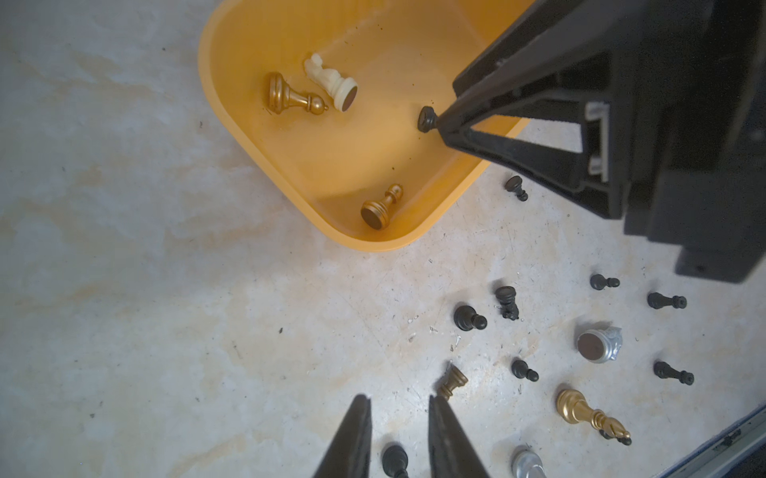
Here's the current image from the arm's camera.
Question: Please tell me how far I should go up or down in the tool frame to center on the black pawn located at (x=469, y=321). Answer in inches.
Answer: Go 2.6 inches down.

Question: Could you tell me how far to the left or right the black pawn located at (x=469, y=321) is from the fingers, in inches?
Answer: 2.7 inches to the right, roughly.

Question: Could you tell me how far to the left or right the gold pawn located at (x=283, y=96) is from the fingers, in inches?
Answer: 3.0 inches to the left, roughly.

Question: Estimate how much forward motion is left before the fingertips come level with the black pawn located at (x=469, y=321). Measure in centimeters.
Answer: 11.3 centimeters along the approach axis.

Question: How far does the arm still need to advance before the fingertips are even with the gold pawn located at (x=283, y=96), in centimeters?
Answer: Approximately 16.0 centimeters.

